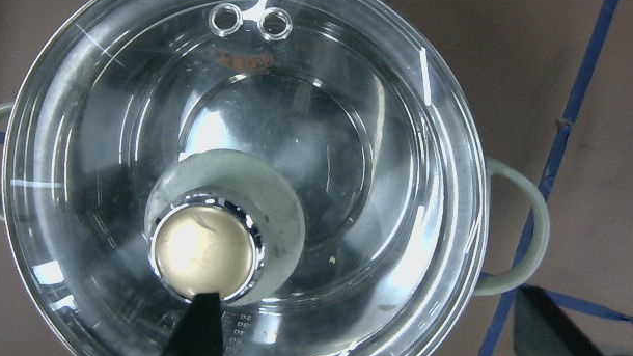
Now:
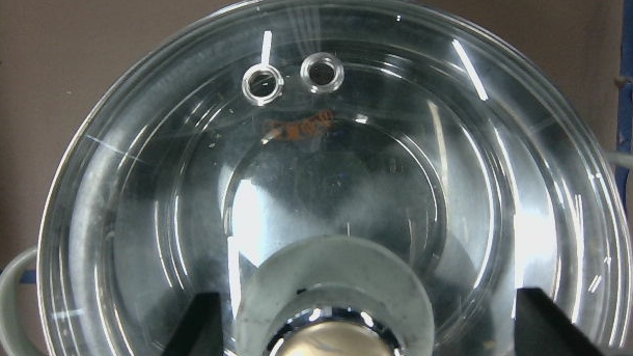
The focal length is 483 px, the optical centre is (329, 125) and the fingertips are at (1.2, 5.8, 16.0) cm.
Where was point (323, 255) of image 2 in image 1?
[231, 165]
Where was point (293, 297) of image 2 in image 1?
[197, 187]
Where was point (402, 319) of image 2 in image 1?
[278, 233]
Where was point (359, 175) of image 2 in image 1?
[304, 131]
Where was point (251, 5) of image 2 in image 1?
out of view
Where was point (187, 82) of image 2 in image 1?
[172, 3]
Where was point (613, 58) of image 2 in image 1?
[561, 100]
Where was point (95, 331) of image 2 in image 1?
[45, 184]
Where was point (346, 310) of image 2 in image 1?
[236, 207]
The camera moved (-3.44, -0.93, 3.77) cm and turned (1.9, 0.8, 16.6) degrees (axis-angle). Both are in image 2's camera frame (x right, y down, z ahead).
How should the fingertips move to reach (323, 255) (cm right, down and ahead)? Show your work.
In image 1: (231, 165)
Lens distortion: small
Without the rotation = (231, 165) rotated by (-1.9, -0.8, -16.6) degrees = (242, 209)
Parallax in x = 242 - 323 = -81 px
Pixels from centre = 242 - 329 = -87 px
Depth = (focal length * move right - pixels from centre * move ahead) / parallax = (483 * (-3.44) - (-87) * 3.77) / (-81) = (-1661.52 - (-327.99)) / (-81) = -1333.53 / (-81) = 16.5 cm
Right of the camera = (x - centre x) * depth / focal length = (323 - 329) * 16.5 / 483 = -0.2 cm
Down from the camera = (y - centre y) * depth / focal length = (255 - 125) * 16.5 / 483 = 4.4 cm
From the fingertips = (right, down, depth) - fingertips = (-0.2, 4.4, 16.5) - (1.2, 5.8, 16.0) = (-1.4, -1.4, 0.5) cm
Would closing now pinch that exact spot? maybe
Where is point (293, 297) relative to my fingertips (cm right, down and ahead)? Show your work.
In image 1: (197, 187)
Lens distortion: small
Without the rotation = (197, 187) rotated by (-1.9, -0.8, -16.6) degrees = (215, 240)
Parallax in x = 215 - 293 = -78 px
Pixels from centre = 215 - 329 = -114 px
Depth = (focal length * move right - pixels from centre * move ahead) / parallax = (483 * (-3.44) - (-114) * 3.77) / (-78) = (-1661.52 - (-429.78)) / (-78) = -1231.74 / (-78) = 15.8 cm
Right of the camera = (x - centre x) * depth / focal length = (293 - 329) * 15.8 / 483 = -1.2 cm
Down from the camera = (y - centre y) * depth / focal length = (297 - 125) * 15.8 / 483 = 5.6 cm
From the fingertips = (right, down, depth) - fingertips = (-1.2, 5.6, 15.8) - (1.2, 5.8, 16.0) = (-2.4, -0.2, -0.2) cm
Would closing now pinch that exact spot? maybe
